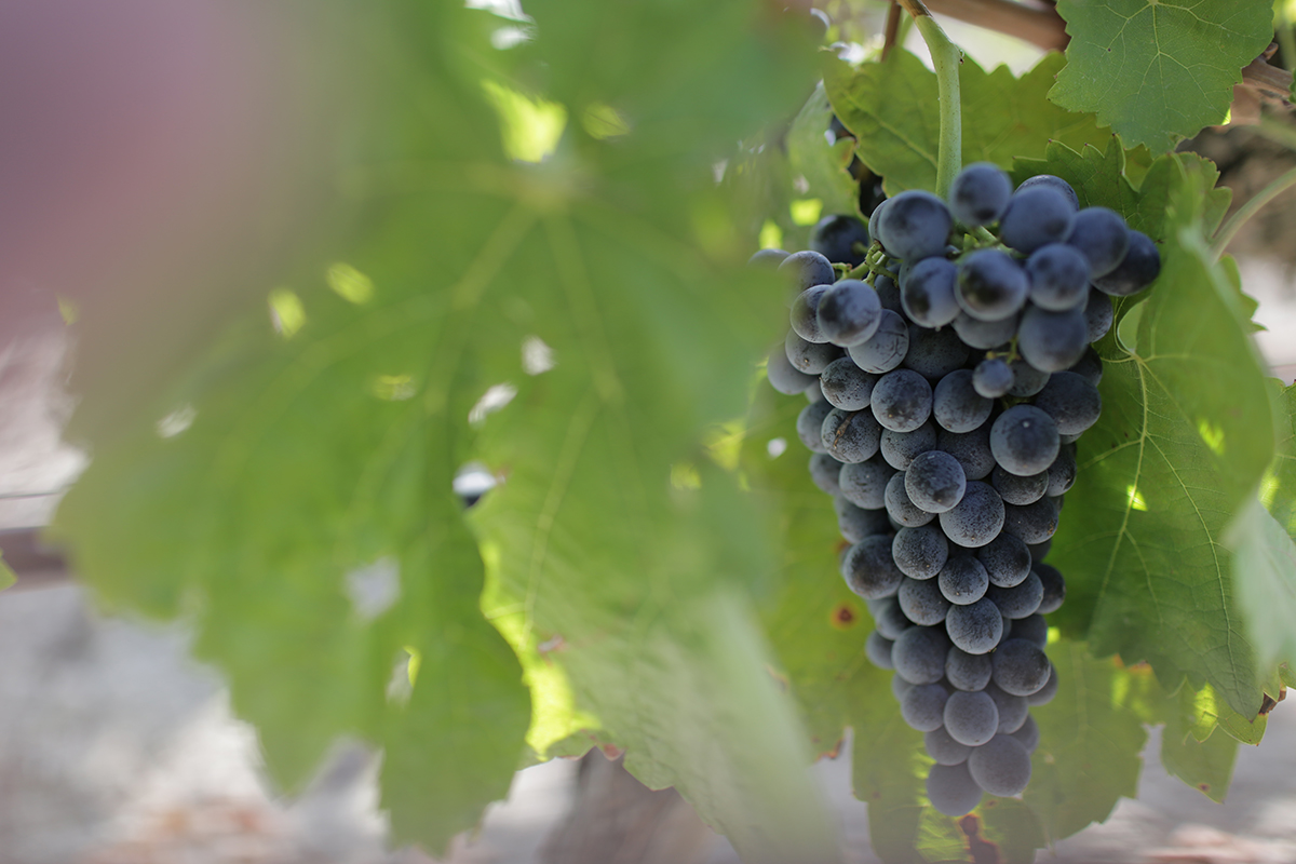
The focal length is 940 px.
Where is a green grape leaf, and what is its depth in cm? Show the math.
Pixel: (1165, 444)
Opposite edges: (1165, 157), (1173, 686)
Size in the image = sqrt((1173 - 1165)^2 + (686 - 157)^2) = 529 px
Real size: about 12.3 cm
Depth = focal length * real size / size in the image = 940 * 12.3 / 529 = 21.9 cm
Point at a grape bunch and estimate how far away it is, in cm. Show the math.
Pixel: (955, 437)
Opposite edges: (950, 811), (966, 169)
Size in the image = sqrt((966 - 950)^2 + (811 - 169)^2) = 642 px
Real size: about 14.9 cm
Depth = focal length * real size / size in the image = 940 * 14.9 / 642 = 21.8 cm
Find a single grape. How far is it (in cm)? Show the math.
Pixel: (1036, 219)
Opposite edges: (999, 238), (1069, 202)
Size in the image = sqrt((1069 - 999)^2 + (238 - 202)^2) = 79 px
Real size: about 1.6 cm
Depth = focal length * real size / size in the image = 940 * 1.6 / 79 = 19.0 cm
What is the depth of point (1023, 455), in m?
0.204
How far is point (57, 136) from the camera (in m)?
0.146
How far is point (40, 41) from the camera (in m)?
0.145
